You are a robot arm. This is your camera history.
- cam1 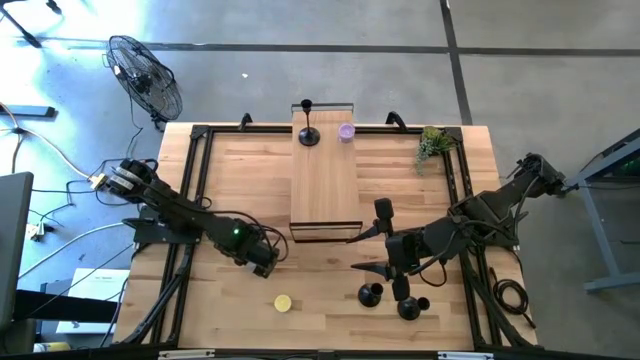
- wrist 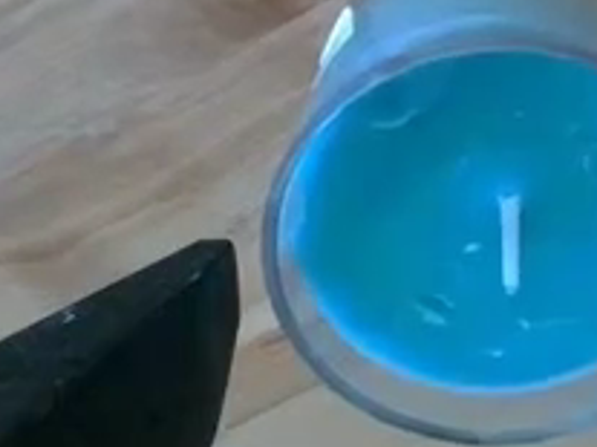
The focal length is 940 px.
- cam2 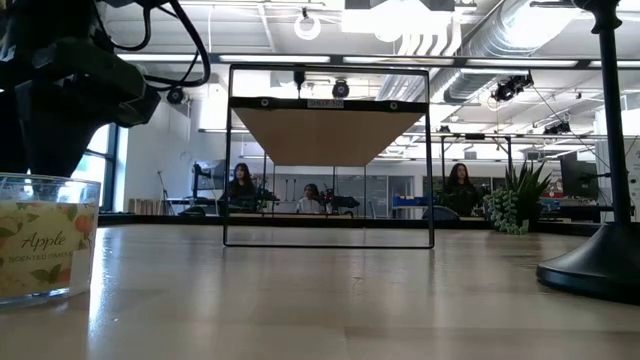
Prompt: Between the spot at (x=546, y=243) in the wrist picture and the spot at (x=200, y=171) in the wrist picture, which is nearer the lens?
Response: The spot at (x=546, y=243) in the wrist picture

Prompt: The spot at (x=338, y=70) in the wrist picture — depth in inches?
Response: 4.3in

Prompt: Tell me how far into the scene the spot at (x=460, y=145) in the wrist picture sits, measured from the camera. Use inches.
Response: 4.0in

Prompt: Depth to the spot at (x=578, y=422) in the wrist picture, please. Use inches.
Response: 4.3in

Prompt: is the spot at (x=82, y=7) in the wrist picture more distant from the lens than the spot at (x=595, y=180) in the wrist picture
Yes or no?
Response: Yes

